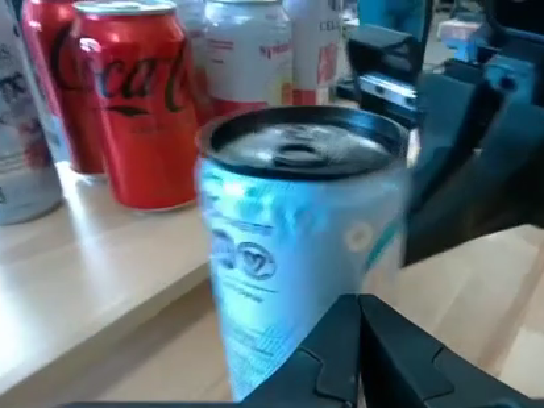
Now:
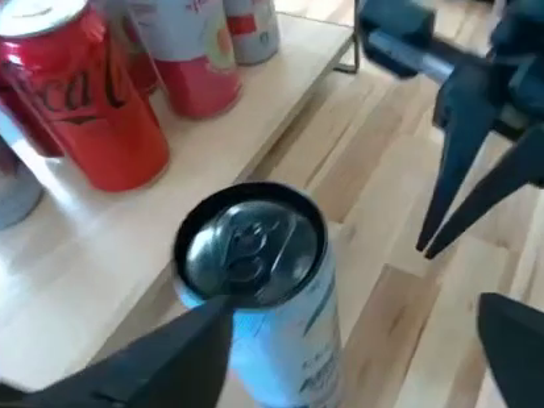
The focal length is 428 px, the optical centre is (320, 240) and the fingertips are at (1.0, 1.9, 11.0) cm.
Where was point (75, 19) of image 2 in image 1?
[160, 13]
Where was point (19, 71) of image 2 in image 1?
[89, 48]
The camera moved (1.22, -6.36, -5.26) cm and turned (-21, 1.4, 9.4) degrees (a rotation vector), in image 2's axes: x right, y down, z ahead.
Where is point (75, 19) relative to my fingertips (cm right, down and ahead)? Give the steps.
Match in image 1: (160, 13)
Lens distortion: small
Without the rotation = (160, 13) rotated by (21, -1.4, -9.4) degrees = (30, -209)
Parallax in y = -209 - 19 = -228 px
Pixels from centre = -209 - 240 = -449 px
Depth = (focal length * move down - pixels from centre * move ahead) / parallax = (428 * (-6.36) - (-449) * (-5.26)) / (-228) = (-2722.08 - 2361.74) / (-228) = -5083.82 / (-228) = 22.3 cm
Right of the camera ~ -12.9 cm
Down from the camera ~ -11.7 cm
From the fingertips = (right, down, depth) - fingertips = (-12.9, -11.7, 22.3) - (1.0, 1.9, 11.0) = (-13.9, -13.6, 11.3) cm
If I closed now, would that point be between the fingertips? no
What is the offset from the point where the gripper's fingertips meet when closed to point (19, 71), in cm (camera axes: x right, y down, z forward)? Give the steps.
Match in image 1: (89, 48)
Lens distortion: small
Without the rotation = (89, 48) rotated by (21, -1.4, -9.4) degrees = (-42, -135)
Parallax in y = -135 - 71 = -206 px
Pixels from centre = -135 - 240 = -375 px
Depth = (focal length * move down - pixels from centre * move ahead) / parallax = (428 * (-6.36) - (-375) * (-5.26)) / (-206) = (-2722.08 - 1972.5) / (-206) = -4694.58 / (-206) = 22.8 cm
Right of the camera ~ -16.3 cm
Down from the camera ~ -9.2 cm
From the fingertips = (right, down, depth) - fingertips = (-16.3, -9.2, 22.8) - (1.0, 1.9, 11.0) = (-17.3, -11.1, 11.8) cm
If I closed now, would that point be between the fingertips? no
